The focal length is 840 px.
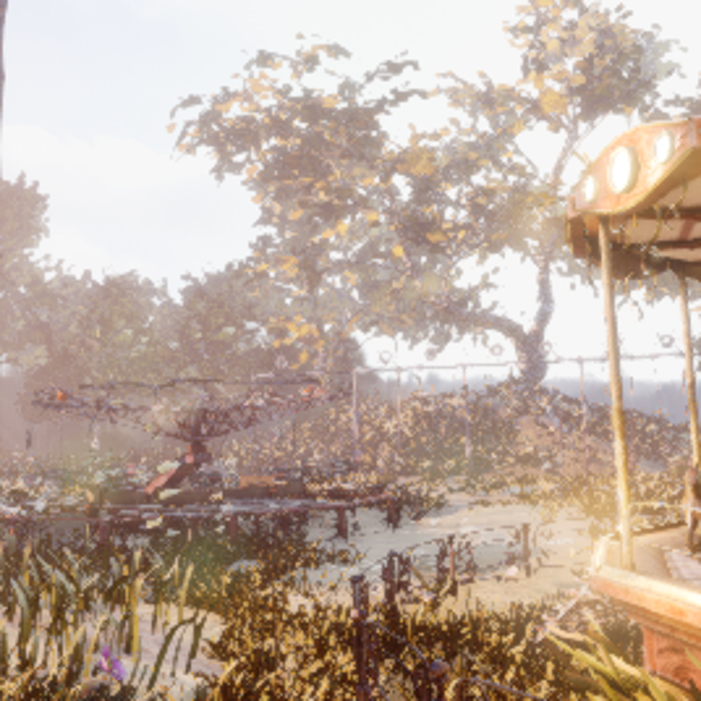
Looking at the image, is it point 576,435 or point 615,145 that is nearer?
point 615,145

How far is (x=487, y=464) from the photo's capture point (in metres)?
49.5

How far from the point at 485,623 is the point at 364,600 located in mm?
2112

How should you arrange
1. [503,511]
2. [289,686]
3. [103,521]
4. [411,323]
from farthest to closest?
[411,323], [503,511], [103,521], [289,686]

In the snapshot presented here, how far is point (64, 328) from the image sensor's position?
7820 centimetres

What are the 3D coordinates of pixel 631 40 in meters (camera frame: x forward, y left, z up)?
(57.22, -18.89, 21.00)

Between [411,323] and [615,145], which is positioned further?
[411,323]

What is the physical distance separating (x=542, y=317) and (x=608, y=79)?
1701cm

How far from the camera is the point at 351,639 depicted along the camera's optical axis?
10.6 m

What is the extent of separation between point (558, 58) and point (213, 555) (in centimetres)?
5501

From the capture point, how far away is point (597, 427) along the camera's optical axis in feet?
168

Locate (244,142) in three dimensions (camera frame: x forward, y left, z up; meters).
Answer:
(51.26, 6.64, 12.85)

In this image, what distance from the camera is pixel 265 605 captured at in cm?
1207

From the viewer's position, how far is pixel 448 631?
11.0 metres

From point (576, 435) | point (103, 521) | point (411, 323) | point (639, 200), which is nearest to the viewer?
point (639, 200)

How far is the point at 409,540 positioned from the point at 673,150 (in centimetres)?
1592

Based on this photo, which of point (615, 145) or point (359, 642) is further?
point (359, 642)

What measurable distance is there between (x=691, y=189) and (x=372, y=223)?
44.4 m

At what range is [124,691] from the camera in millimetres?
7561

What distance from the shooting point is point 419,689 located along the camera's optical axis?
6.78 meters

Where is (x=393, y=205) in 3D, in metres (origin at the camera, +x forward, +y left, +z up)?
(57.64, -2.85, 10.01)

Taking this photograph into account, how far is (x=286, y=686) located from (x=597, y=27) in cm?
6245

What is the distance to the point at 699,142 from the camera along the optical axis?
6.29 metres
